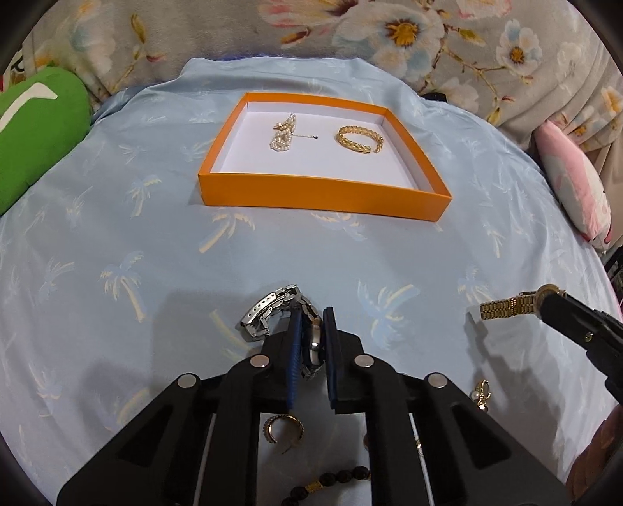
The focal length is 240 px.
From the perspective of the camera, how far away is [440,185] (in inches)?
7.57

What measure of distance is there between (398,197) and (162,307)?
183 millimetres

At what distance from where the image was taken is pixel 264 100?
0.278 meters

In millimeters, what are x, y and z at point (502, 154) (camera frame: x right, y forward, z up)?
(431, 380, 223)

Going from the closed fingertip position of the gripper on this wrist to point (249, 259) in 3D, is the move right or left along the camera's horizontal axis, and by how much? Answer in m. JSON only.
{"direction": "left", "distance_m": 0.039}

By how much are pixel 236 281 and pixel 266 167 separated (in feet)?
0.401

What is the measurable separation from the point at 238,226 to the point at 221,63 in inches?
13.12

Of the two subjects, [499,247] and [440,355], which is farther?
[499,247]

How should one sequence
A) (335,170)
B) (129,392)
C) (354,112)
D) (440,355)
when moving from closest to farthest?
(129,392)
(440,355)
(335,170)
(354,112)

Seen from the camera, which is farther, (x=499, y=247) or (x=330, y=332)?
(x=499, y=247)

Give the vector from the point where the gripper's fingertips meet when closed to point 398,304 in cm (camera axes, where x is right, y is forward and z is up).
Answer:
(5.6, 1.4, 0.2)

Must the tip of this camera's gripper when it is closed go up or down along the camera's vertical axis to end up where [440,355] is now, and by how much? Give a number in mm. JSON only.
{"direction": "down", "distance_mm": 30}

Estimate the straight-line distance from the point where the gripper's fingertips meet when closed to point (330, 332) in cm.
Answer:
3.5

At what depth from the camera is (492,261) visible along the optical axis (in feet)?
0.602

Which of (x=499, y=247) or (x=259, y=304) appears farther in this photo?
(x=499, y=247)

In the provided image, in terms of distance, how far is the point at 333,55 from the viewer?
1.097ft

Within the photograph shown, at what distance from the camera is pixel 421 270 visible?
0.163m

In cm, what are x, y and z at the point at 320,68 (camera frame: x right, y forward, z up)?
(1.5, 31.1, 30.6)

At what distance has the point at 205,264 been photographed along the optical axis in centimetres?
14.2

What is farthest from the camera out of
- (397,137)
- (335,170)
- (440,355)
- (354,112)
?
(354,112)

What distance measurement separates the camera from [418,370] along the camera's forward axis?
118 millimetres

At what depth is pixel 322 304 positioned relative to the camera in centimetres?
13.8

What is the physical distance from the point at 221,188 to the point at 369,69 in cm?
35.8

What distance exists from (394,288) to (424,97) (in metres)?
0.506

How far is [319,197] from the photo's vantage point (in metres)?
0.175

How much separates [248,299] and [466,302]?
15.5 centimetres

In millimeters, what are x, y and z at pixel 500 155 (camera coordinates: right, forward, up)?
(412, 370, 212)
